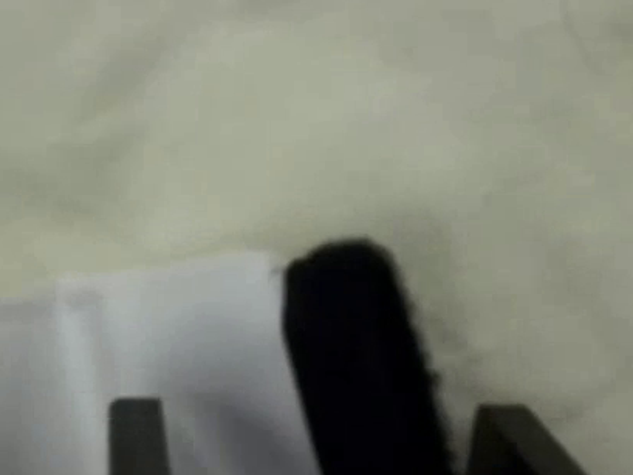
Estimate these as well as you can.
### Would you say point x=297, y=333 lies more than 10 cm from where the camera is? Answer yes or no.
yes

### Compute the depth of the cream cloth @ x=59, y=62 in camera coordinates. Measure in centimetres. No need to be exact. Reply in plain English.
Relative to the camera, the cream cloth @ x=59, y=62 sits at a depth of 18 cm.

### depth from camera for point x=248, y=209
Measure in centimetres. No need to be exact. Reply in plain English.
In this image, the depth of point x=248, y=209 is roughly 17 cm.

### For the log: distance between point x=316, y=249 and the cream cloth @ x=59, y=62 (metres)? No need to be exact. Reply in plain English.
The cream cloth @ x=59, y=62 lies at a distance from point x=316, y=249 of about 0.05 m.

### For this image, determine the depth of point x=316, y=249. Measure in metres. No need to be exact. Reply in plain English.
Along the camera's viewing axis, point x=316, y=249 is 0.17 m out.

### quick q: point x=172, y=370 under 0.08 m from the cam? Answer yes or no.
no

